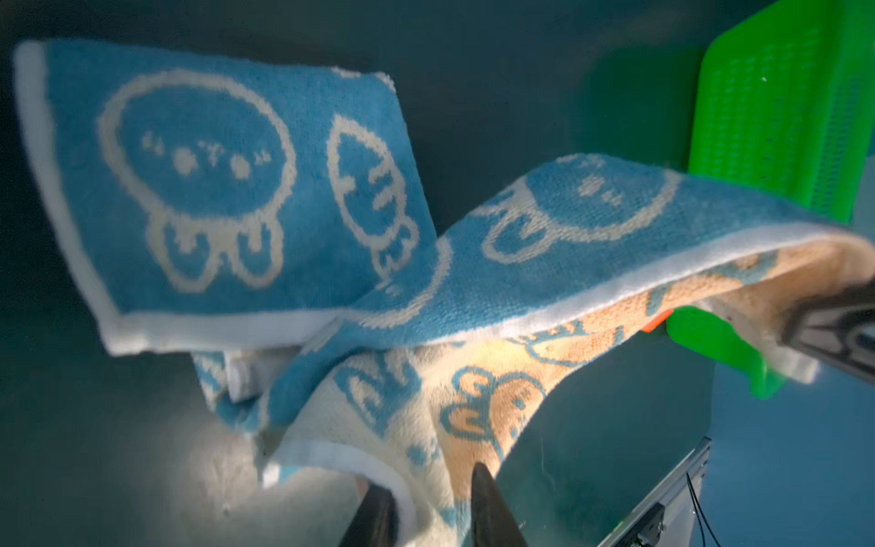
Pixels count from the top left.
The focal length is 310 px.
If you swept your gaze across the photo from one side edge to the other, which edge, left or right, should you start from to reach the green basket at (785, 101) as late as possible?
left
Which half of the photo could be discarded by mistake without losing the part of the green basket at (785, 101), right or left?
left
